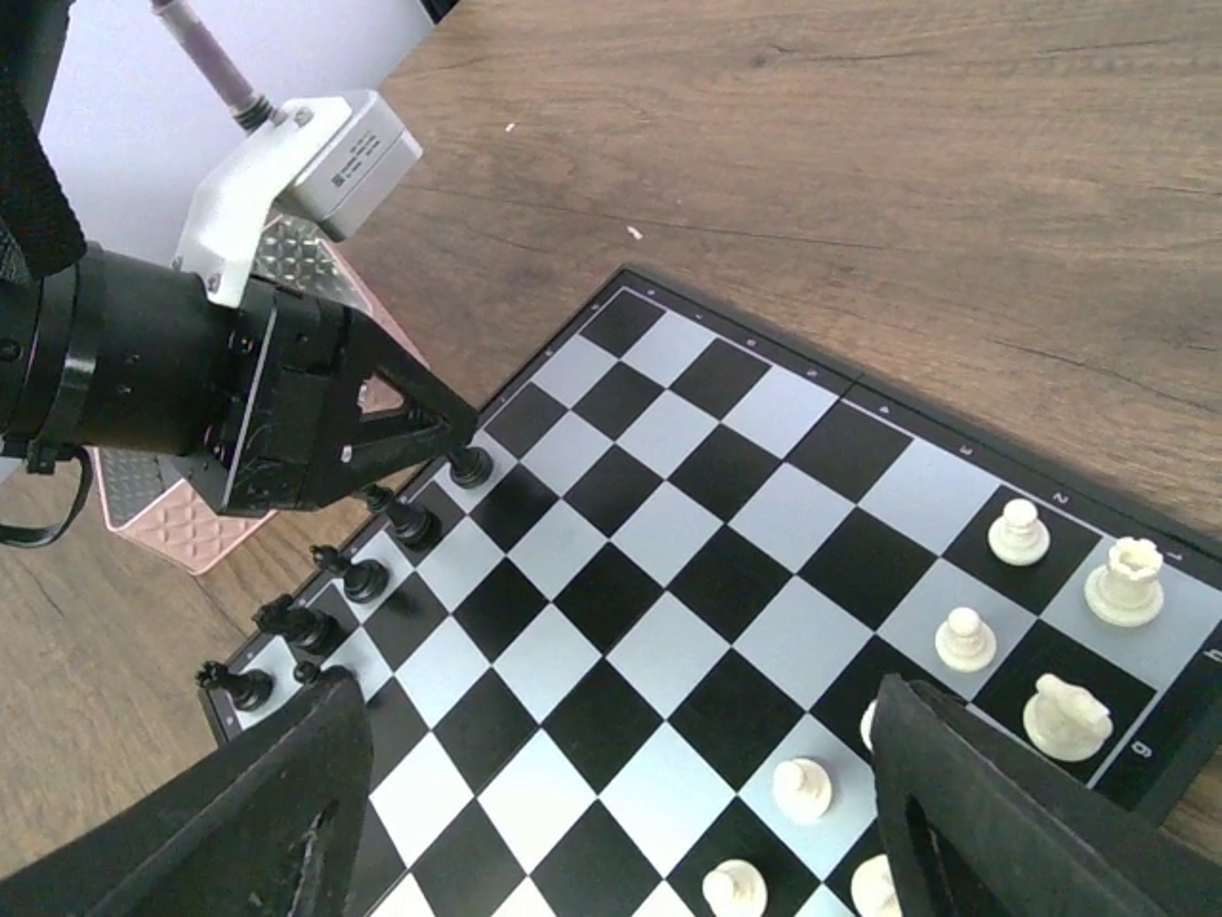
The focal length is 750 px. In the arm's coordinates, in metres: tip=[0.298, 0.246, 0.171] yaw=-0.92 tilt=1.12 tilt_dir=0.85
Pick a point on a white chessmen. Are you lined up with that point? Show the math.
White chessmen: pixel (1066, 725)
Where the gripper would land if lowered straight down: (815, 876)
Gap right in the image ≈ 0.068 m
Gap up in the image ≈ 0.027 m
Image right, in the arm's axes = (cos(yaw), sin(yaw)) = (cos(-0.92), sin(-0.92)) = (0.606, -0.796)
Image up, in the arm's axes = (-sin(yaw), cos(yaw)) = (0.796, 0.606)
Move = gap right * image right + gap up * image up = 0.068 * (0.606, -0.796) + 0.027 * (0.796, 0.606) = (0.063, -0.038) m
New position = tip + move = (0.298, 0.246) + (0.063, -0.038) = (0.361, 0.208) m
Distance to move = sqrt(0.063^2 + (-0.038)^2) = 0.074 m
Lined up (within 0.02 m)? 0.074 >= 0.02, so no
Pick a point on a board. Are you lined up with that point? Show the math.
Board: pixel (722, 530)
Where the gripper would land if lowered straight down: (815, 876)
Gap right in the image ≈ -0.015 m
Gap up in the image ≈ 0.109 m
Image right, in the arm's axes = (cos(yaw), sin(yaw)) = (cos(-0.92), sin(-0.92)) = (0.606, -0.796)
Image up, in the arm's axes = (-sin(yaw), cos(yaw)) = (0.796, 0.606)
Move = gap right * image right + gap up * image up = -0.015 * (0.606, -0.796) + 0.109 * (0.796, 0.606) = (0.078, 0.078) m
New position = tip + move = (0.298, 0.246) + (0.078, 0.078) = (0.376, 0.324) m
Distance to move = sqrt(0.078^2 + 0.078^2) = 0.110 m
Lined up (within 0.02 m)? 0.110 >= 0.02, so no
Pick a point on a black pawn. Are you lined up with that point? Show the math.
Black pawn: pixel (249, 688)
Where the gripper would land if lowered straight down: (815, 876)
Gap right in the image ≈ -0.216 m
Gap up in the image ≈ 0.076 m
Image right, in the arm's axes = (cos(yaw), sin(yaw)) = (cos(-0.92), sin(-0.92)) = (0.606, -0.796)
Image up, in the arm's axes = (-sin(yaw), cos(yaw)) = (0.796, 0.606)
Move = gap right * image right + gap up * image up = -0.216 * (0.606, -0.796) + 0.076 * (0.796, 0.606) = (-0.070, 0.218) m
New position = tip + move = (0.298, 0.246) + (-0.070, 0.218) = (0.228, 0.464) m
Distance to move = sqrt((-0.070)^2 + 0.218^2) = 0.229 m
Lined up (within 0.02 m)? 0.229 >= 0.02, so no
